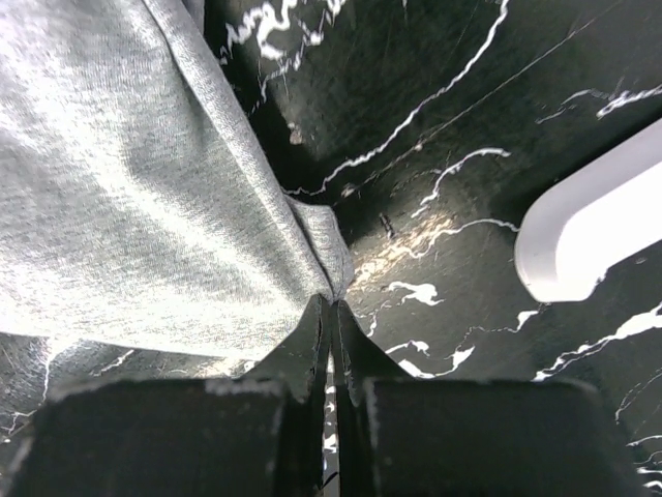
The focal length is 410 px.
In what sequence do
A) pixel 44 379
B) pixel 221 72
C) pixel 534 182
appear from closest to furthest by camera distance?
pixel 221 72
pixel 534 182
pixel 44 379

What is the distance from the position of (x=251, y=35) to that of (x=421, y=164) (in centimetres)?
7.0

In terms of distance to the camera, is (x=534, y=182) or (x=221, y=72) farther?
(x=534, y=182)

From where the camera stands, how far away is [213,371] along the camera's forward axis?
198 millimetres

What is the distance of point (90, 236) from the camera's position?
14.7 cm

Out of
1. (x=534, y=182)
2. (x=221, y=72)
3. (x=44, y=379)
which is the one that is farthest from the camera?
(x=44, y=379)

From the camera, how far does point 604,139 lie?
0.452 ft

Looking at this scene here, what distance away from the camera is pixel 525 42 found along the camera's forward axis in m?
0.12

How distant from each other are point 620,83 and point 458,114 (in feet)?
0.17

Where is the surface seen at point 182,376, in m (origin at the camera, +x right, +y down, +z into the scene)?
(-0.077, 0.062, 0.203)

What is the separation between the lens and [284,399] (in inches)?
1.51

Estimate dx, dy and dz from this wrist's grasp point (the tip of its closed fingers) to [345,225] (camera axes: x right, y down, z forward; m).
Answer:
(0.006, -0.030, 0.009)

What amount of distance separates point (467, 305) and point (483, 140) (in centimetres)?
7.1

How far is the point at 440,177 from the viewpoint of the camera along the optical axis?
14.7cm

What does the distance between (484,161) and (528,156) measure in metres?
0.01

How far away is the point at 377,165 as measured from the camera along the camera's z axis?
0.15 m

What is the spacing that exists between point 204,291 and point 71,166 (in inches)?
2.44

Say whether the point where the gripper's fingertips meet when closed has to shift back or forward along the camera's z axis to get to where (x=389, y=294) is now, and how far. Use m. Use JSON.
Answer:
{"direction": "forward", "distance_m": 0.024}

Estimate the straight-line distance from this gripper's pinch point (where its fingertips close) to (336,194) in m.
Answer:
0.04

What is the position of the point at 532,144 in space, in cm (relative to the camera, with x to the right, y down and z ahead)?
(6.8, -3.8, 14.0)

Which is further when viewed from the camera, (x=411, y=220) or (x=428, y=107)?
(x=411, y=220)

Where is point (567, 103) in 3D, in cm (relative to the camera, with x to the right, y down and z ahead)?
(7.7, -5.0, 13.3)

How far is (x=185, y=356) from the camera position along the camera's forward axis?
0.19 metres

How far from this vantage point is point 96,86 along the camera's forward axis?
12.0 centimetres

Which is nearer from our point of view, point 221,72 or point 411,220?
point 221,72

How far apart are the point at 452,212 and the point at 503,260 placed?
31mm

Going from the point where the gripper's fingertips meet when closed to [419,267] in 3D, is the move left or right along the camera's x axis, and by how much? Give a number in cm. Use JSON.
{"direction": "right", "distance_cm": 3.6}
